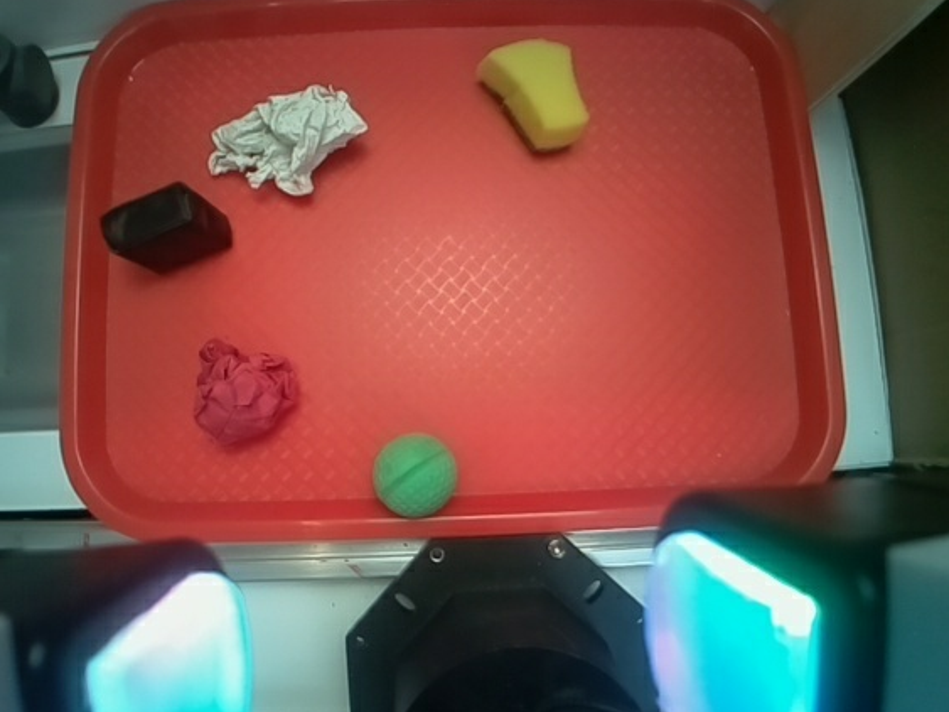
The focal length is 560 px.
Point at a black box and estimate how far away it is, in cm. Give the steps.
Location: (166, 228)
Endpoints: (112, 251), (217, 210)
Size in pixels = sqrt((217 - 112)^2 + (251 - 210)^2) = 113 px
Real size ≈ 5.3 cm
Depth = focal length * real size / size in pixels = 560 * 5.3 / 113 = 26.3 cm
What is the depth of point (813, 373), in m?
0.289
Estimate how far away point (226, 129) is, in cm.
29.0
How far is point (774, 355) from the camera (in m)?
0.297
